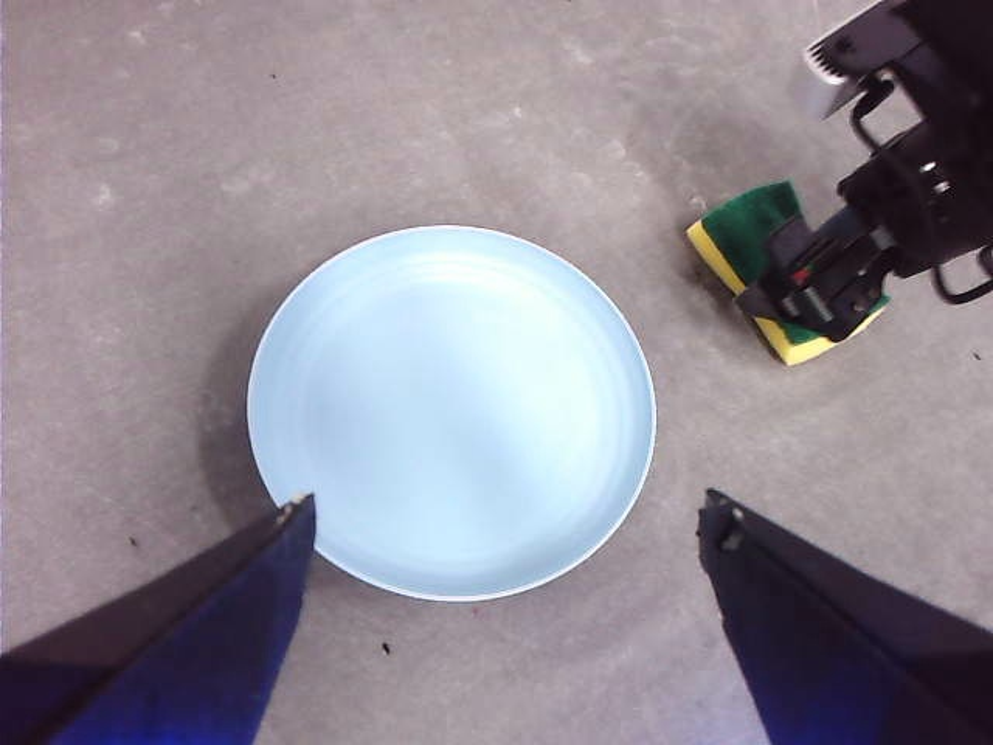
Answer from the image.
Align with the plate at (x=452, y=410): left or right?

Left.

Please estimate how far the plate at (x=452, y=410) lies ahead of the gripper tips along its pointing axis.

23.5 centimeters.

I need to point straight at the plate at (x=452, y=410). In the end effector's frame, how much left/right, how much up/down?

Left by 3.1 centimeters, then down by 7.7 centimeters.

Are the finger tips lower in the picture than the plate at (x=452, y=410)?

Yes.

